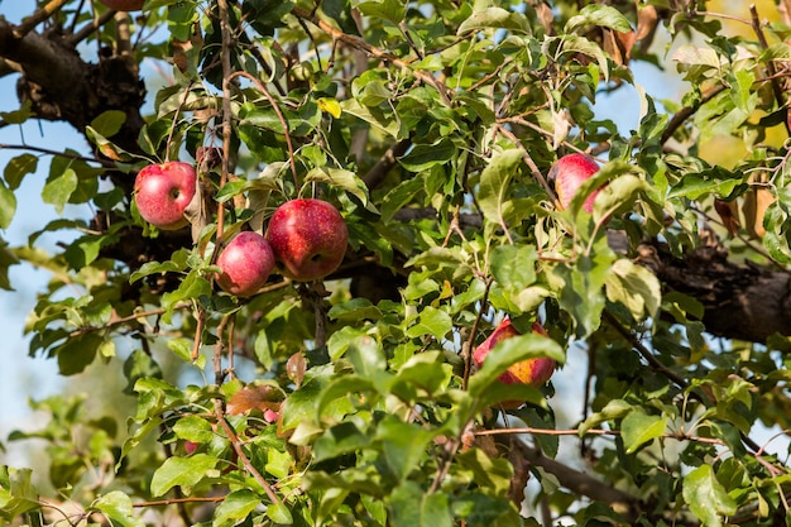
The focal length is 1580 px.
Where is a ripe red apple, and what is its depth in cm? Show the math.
Position in the image: (518, 369)
Edges: (489, 335), (542, 384)
Size in pixels = sqrt((542 - 489)**2 + (384 - 335)**2) = 72 px
Physical size ~ 6.8 cm
Depth = focal length * physical size / size in pixels = 1580 * 6.8 / 72 = 149.2 cm
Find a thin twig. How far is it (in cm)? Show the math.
Position in the image: (374, 52)
Edges: (292, 9), (450, 92)
Size in pixels = sqrt((450 - 292)**2 + (92 - 9)**2) = 178 px
Physical size ~ 19.3 cm
Depth = focal length * physical size / size in pixels = 1580 * 19.3 / 178 = 171.3 cm
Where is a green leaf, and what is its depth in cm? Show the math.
Position in the image: (583, 290)
Edges: (580, 338), (585, 255)
Size in pixels = sqrt((585 - 580)**2 + (338 - 255)**2) = 83 px
Physical size ~ 6.3 cm
Depth = focal length * physical size / size in pixels = 1580 * 6.3 / 83 = 119.9 cm
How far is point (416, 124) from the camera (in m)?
1.627
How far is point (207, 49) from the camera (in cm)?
170.0
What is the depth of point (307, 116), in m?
1.583
